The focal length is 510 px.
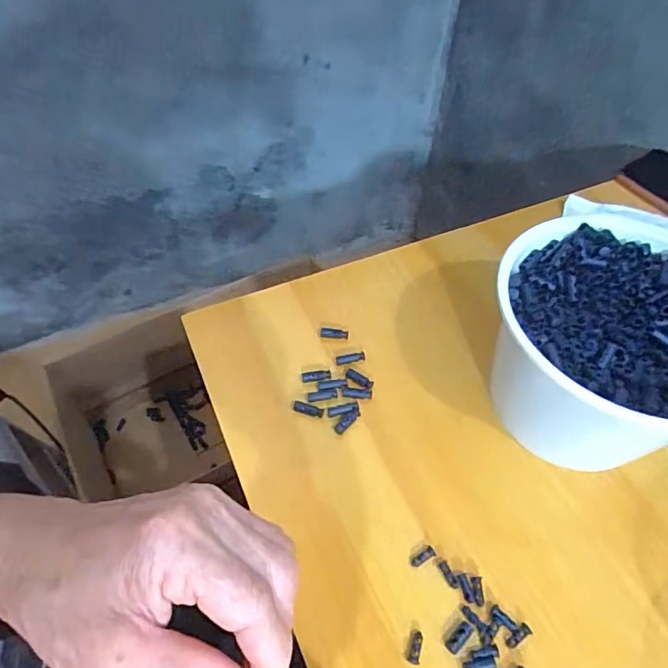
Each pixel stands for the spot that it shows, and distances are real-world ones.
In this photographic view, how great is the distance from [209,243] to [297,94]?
339 mm

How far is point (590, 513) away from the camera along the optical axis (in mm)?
351

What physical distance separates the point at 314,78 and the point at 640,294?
701mm

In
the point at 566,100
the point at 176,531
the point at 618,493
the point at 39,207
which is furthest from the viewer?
the point at 566,100

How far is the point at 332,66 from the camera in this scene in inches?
33.33

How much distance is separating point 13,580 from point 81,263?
2.844ft

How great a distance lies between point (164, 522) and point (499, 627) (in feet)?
0.75

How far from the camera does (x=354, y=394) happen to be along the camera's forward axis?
15.72 inches

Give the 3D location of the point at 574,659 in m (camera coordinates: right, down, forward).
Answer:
(0.141, 0.191, 0.298)

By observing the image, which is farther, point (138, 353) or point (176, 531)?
point (138, 353)

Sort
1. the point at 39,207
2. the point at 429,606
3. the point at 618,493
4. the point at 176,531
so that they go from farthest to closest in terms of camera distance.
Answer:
the point at 39,207
the point at 618,493
the point at 429,606
the point at 176,531

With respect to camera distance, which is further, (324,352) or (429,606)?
(324,352)

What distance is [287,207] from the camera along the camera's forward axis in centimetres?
104.0

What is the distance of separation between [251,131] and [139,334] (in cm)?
40.7

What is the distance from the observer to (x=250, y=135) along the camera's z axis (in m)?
0.91

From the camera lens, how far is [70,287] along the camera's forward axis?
0.97 m

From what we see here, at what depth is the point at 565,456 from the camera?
367 mm

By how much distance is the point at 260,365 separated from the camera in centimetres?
41.4

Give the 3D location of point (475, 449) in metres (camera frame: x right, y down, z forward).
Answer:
(0.105, 0.086, 0.376)

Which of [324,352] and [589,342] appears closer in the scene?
[589,342]

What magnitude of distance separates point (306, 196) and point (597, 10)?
575 millimetres

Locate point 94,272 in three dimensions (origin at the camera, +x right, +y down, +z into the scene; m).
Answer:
(-0.458, -0.117, 0.971)

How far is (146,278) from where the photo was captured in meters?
1.03
